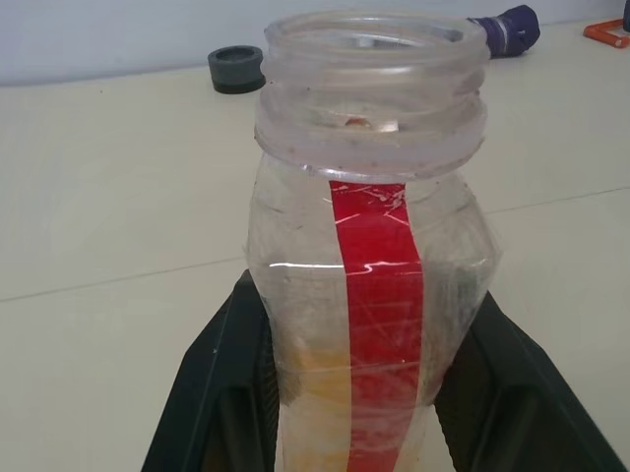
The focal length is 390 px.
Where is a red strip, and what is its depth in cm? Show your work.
Position in the image: (379, 253)
Edges: (349, 327), (422, 322)
Apparent size = sqrt((422 - 349)**2 + (327 - 322)**2) = 73 px
Physical size ~ 1.1 cm
Distance = focal length * physical size / apparent size = 390 * 1.1 / 73 = 5.9 cm
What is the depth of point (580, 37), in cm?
51.8
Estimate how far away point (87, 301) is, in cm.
21.3
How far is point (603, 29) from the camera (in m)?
0.50
